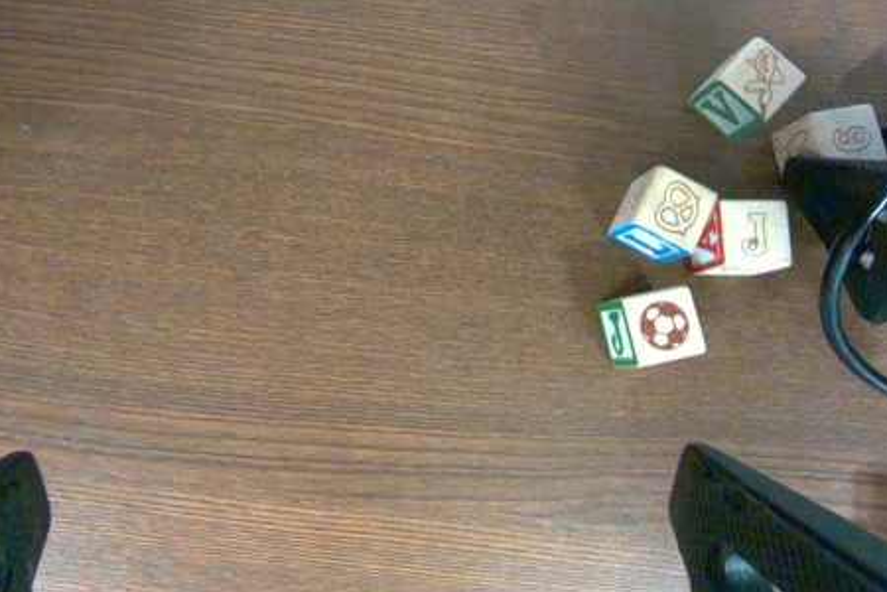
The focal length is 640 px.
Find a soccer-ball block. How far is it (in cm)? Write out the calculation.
Position in the image: (649, 322)
Opposite edges: (606, 338), (696, 318)
Span in pixels = sqrt((696 - 606)^2 + (338 - 318)^2) = 92 px
Physical span ≈ 3.9 cm
Distance = focal length * physical span / span in pixels = 640 * 3.9 / 92 = 27.1 cm
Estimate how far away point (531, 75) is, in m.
0.325
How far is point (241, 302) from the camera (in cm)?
30.3
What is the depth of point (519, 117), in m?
0.321
